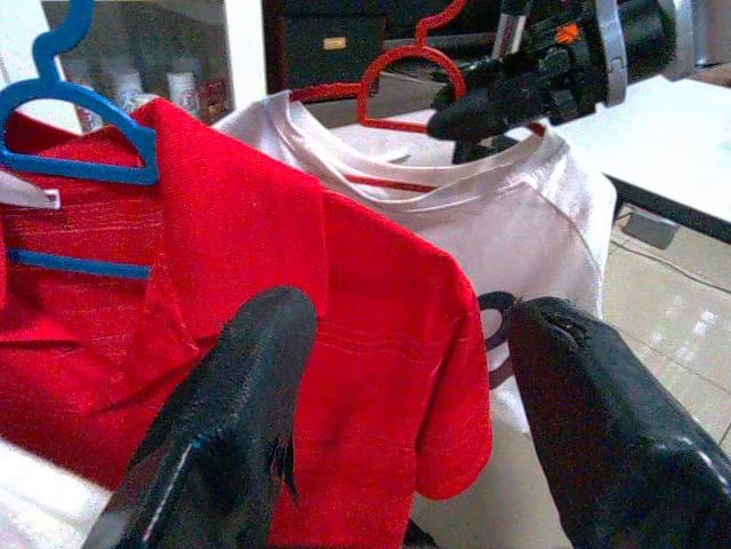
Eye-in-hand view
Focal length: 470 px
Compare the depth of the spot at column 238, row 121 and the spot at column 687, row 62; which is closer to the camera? The spot at column 687, row 62.
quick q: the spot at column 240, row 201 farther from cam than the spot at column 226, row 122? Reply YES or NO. NO.
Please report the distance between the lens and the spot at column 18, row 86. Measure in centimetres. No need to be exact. 18cm.
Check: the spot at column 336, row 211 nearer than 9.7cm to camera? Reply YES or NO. NO.
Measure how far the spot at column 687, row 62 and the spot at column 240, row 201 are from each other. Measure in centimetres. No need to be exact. 25cm.
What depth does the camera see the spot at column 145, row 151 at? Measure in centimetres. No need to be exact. 19cm.
